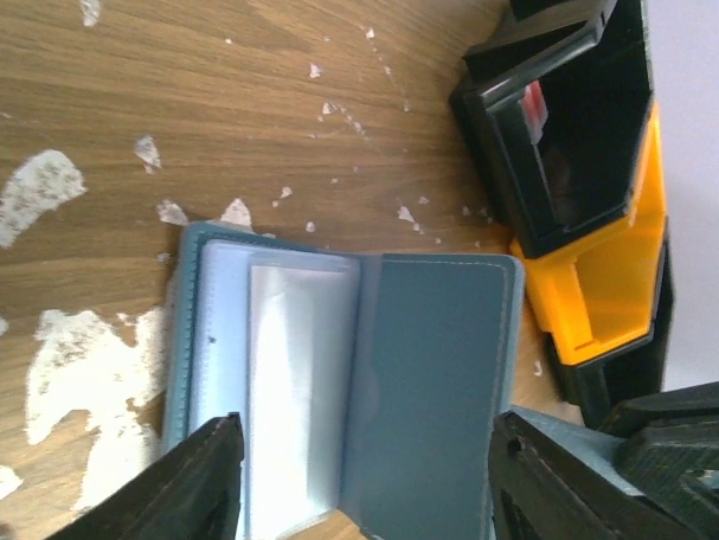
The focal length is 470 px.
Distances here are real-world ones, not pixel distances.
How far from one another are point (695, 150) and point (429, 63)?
1.778 feet

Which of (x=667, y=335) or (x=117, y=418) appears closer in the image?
(x=117, y=418)

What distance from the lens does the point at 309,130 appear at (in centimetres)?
18.7

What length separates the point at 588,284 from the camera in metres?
0.400

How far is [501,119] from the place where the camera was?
24.2 centimetres

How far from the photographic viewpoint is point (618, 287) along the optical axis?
0.385 meters

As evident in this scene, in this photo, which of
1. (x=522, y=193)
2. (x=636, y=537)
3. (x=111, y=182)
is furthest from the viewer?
(x=522, y=193)

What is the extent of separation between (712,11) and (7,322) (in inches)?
30.87

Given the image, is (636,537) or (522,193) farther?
(522,193)

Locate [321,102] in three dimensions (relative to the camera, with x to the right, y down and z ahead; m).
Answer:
(-0.016, -0.069, 0.192)

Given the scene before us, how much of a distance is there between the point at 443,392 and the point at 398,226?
0.363 ft

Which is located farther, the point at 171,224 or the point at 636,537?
the point at 171,224

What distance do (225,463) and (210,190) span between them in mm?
94

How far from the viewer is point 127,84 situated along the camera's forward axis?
13.3 cm

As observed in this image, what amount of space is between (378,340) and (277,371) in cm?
3.7

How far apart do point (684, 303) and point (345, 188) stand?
64.4cm

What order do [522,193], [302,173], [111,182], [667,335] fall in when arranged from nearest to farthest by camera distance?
[111,182] → [302,173] → [522,193] → [667,335]

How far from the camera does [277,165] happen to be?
6.89 inches

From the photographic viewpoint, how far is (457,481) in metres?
0.136

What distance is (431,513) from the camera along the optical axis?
142mm

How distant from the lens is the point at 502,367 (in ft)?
0.423

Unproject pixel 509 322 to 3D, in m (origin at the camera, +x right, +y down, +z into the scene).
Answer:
(0.042, 0.015, 0.128)

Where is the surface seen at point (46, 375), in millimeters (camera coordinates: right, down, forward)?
(-80, 27, 118)
